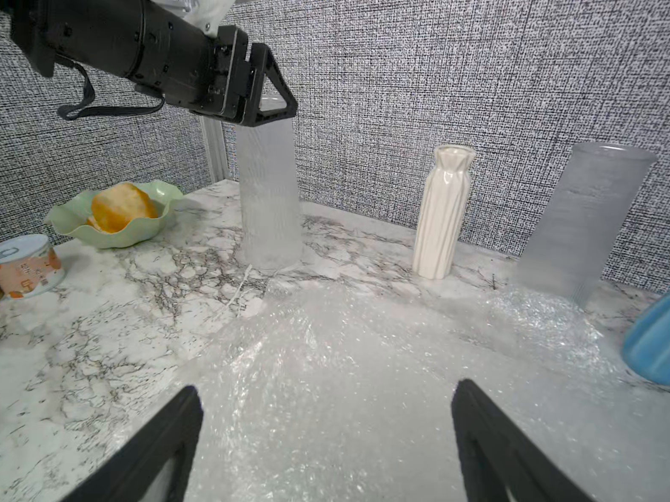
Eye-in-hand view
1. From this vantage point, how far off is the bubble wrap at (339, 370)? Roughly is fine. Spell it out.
Thirty-four centimetres
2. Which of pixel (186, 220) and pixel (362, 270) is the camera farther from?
Pixel (186, 220)
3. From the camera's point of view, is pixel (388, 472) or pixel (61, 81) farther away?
Pixel (61, 81)
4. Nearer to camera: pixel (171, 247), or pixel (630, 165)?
Pixel (630, 165)
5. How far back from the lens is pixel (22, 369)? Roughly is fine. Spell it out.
Thirty-two centimetres
